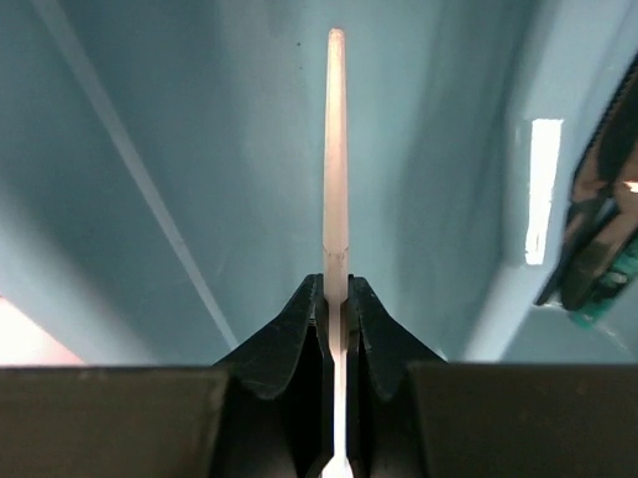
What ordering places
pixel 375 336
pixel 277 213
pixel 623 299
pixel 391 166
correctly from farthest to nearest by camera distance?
pixel 623 299 → pixel 277 213 → pixel 391 166 → pixel 375 336

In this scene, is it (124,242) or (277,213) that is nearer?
(124,242)

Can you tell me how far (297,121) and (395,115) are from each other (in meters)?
0.04

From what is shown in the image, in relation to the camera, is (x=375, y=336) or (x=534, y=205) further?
(x=534, y=205)

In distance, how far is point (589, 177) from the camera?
0.638 feet

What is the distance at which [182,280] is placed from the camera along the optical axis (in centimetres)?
17.7

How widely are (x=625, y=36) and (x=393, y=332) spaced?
12.2 centimetres

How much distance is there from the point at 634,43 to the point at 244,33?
0.399 feet

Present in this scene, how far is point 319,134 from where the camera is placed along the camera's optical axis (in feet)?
0.60

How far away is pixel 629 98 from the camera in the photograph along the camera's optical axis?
0.531 feet

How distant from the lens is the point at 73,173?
115 mm

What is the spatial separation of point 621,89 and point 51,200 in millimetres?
175

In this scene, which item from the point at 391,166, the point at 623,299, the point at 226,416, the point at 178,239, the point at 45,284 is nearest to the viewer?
the point at 226,416

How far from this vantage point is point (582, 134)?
175 mm

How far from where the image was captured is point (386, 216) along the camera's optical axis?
22.0cm

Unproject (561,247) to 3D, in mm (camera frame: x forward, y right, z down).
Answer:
(237, 121, 4)

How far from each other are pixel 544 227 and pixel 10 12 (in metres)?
0.13

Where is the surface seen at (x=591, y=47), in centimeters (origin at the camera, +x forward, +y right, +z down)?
(9.9, 5.8, -4.1)

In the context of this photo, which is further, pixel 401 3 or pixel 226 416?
pixel 401 3

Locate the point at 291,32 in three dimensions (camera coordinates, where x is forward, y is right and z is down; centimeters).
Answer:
(14.7, -0.9, -6.4)

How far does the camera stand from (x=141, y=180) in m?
0.14

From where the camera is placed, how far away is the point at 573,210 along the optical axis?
213 mm

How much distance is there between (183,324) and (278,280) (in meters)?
0.07
